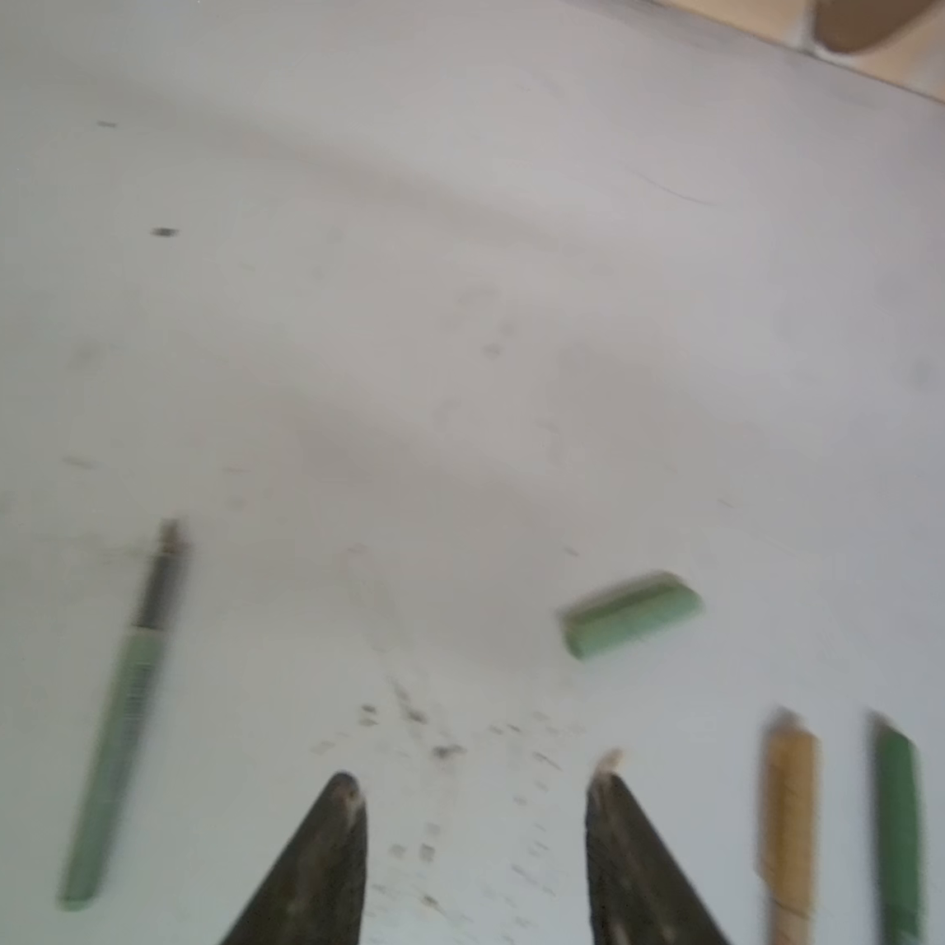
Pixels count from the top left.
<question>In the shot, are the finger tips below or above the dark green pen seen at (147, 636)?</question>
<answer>below</answer>
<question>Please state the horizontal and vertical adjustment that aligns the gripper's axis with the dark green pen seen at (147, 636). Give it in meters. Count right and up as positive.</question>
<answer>[-0.124, -0.050]</answer>
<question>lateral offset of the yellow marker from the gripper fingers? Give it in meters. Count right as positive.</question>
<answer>+0.124</answer>
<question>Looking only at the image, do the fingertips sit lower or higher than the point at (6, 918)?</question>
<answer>higher</answer>
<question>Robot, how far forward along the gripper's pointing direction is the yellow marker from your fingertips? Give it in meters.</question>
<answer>0.087</answer>
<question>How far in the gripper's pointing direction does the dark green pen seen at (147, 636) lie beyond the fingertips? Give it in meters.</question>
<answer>0.099</answer>
